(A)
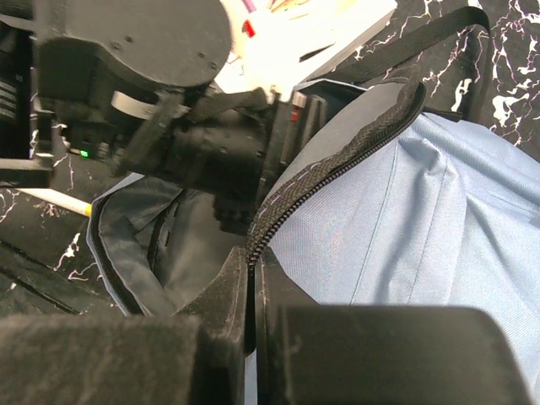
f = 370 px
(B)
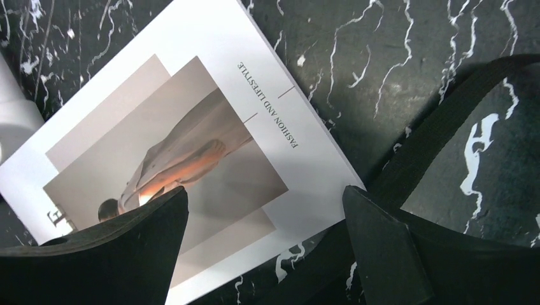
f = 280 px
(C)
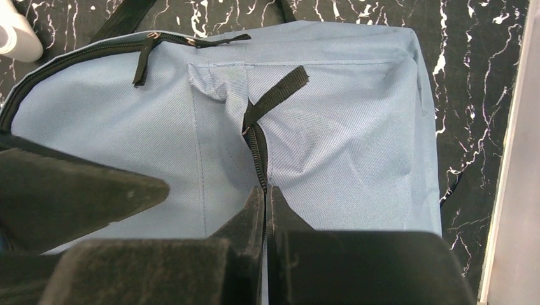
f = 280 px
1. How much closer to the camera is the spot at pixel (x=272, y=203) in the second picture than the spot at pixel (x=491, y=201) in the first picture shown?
19.5 cm.
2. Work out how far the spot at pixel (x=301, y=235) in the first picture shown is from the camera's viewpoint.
Around 24.9 cm.
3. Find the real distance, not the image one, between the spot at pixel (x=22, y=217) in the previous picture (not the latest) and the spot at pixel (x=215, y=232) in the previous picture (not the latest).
Around 16.1 cm.
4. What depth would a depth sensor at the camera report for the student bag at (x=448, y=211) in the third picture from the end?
Around 31.8 cm.
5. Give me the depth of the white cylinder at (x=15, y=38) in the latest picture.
Around 28.7 cm.
